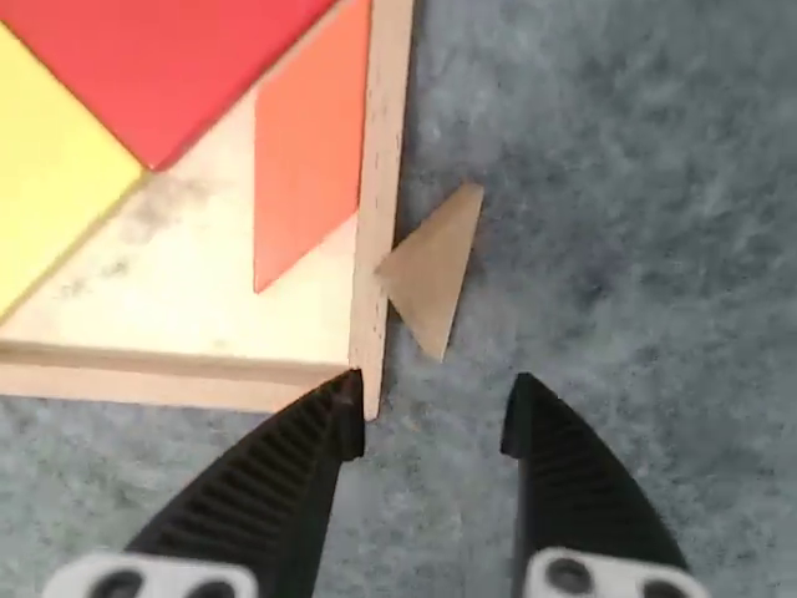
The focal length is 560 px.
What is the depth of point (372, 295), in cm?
14.8
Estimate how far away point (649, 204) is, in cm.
14.6
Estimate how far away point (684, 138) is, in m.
0.14
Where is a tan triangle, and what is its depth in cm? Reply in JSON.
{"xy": [433, 267], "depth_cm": 14.3}
